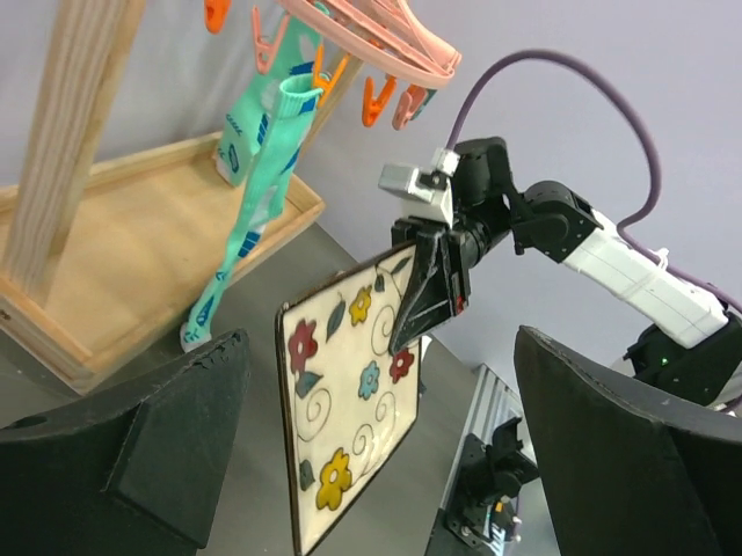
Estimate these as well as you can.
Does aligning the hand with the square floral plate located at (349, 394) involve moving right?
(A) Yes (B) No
B

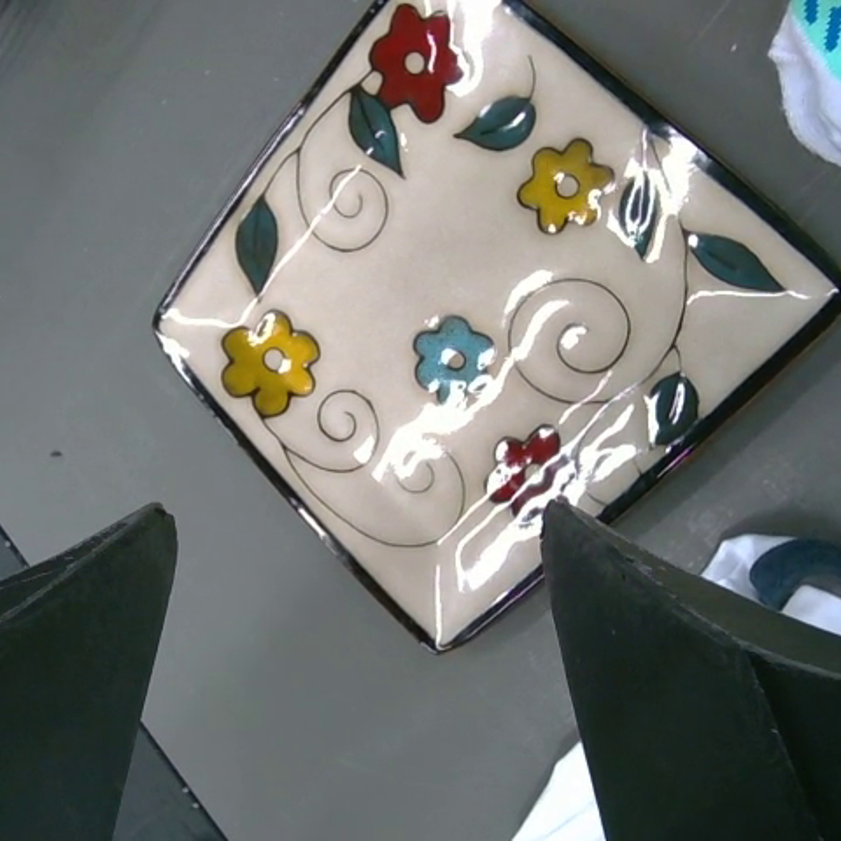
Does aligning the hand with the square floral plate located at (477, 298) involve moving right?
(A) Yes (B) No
A

